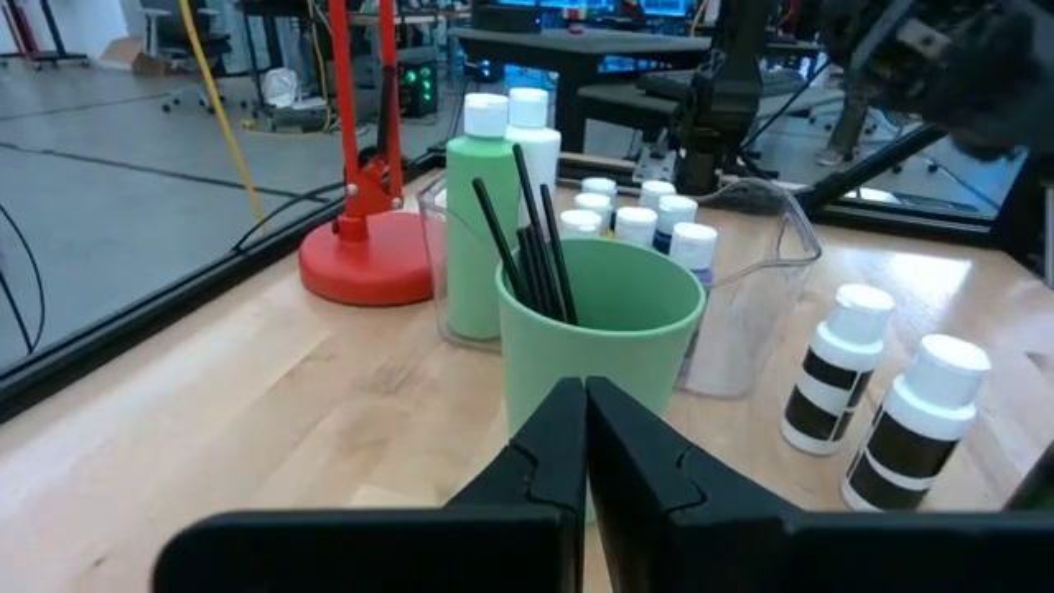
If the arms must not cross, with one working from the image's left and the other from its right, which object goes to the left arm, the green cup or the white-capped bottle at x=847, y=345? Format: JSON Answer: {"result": "the green cup"}
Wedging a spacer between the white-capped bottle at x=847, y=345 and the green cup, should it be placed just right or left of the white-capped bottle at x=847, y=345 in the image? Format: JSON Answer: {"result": "left"}
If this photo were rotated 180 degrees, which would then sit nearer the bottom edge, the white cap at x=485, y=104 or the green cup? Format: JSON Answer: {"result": "the white cap"}
